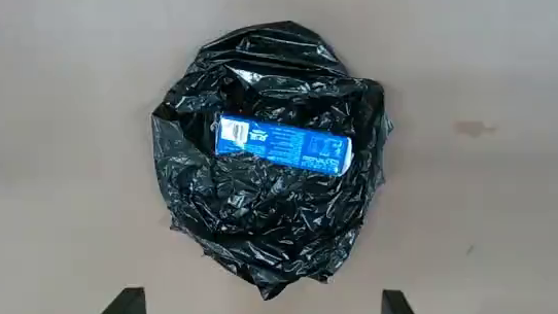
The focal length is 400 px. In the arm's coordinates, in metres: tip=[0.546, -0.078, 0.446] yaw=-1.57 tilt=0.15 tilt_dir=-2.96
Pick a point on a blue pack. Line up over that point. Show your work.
Blue pack: pixel (282, 143)
Going straight down, the gripper lands at: (277, 126)
Error right in the picture ≈ 0.006 m
Error up in the picture ≈ -0.024 m
Picture right, in the arm's axes = (cos(yaw), sin(yaw)) = (cos(-1.57), sin(-1.57)) = (0.001, -1.000)
Picture up, in the arm's axes = (-sin(yaw), cos(yaw)) = (1.000, 0.001)
Move = error right × picture right + error up × picture up = 0.006 × (0.001, -1.000) + (-0.024) × (1.000, 0.001) = (-0.024, -0.006) m
Target = tip + move = (0.546, -0.078) + (-0.024, -0.006) = (0.522, -0.084) m
Distance to move = √((-0.024)² + (-0.006)²) = 0.025 m
Lined up before moving (within 0.02 m)? 0.025 ≥ 0.02, so no
